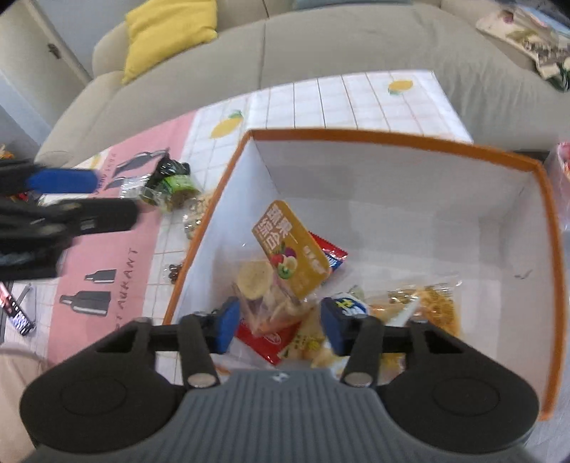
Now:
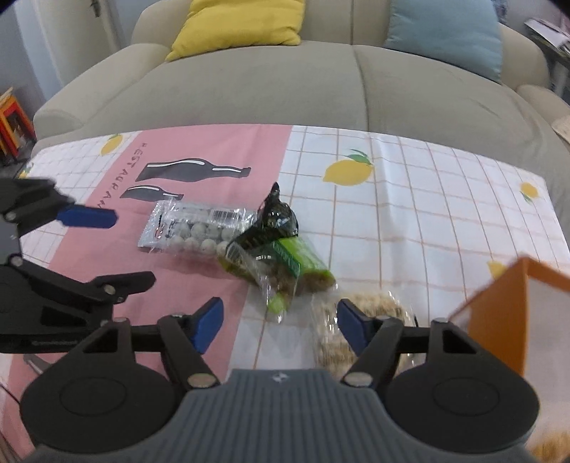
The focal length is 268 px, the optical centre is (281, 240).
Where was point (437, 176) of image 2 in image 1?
[293, 105]
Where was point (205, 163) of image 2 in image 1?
[146, 153]
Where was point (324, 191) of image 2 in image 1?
[208, 144]
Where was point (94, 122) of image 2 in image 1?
[81, 150]
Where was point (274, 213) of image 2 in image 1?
[165, 166]
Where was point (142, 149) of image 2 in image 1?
[113, 158]
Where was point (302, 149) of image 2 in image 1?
[201, 123]
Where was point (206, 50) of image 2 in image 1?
[149, 67]
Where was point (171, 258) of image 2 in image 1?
hidden
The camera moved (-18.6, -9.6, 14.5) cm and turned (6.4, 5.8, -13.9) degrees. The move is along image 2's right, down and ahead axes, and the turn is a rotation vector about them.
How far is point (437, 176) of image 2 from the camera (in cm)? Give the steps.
Same point in image 1: (293, 105)
Lens distortion: too large to triangulate
Depth by eye ≈ 31.4 cm
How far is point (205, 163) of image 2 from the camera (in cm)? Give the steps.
Same point in image 1: (146, 153)
Lens distortion: too large to triangulate
Depth by eye ≈ 34.7 cm
